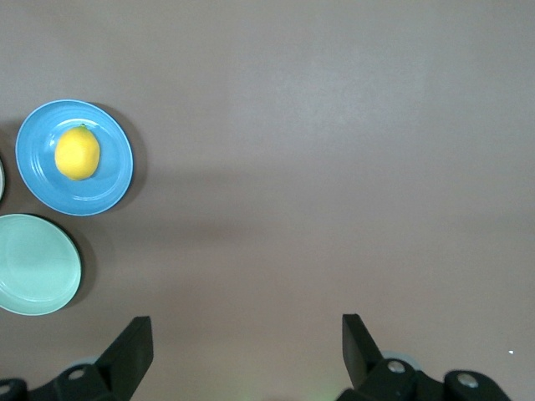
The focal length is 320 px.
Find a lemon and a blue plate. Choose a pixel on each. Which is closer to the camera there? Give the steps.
Lemon: pixel (77, 156), depth ≈ 51.2 cm
Blue plate: pixel (88, 196), depth ≈ 57.9 cm
Depths: 51.2 < 57.9
Closer: lemon
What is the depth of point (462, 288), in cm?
62.0
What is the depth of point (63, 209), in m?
0.575
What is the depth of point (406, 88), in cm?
55.1
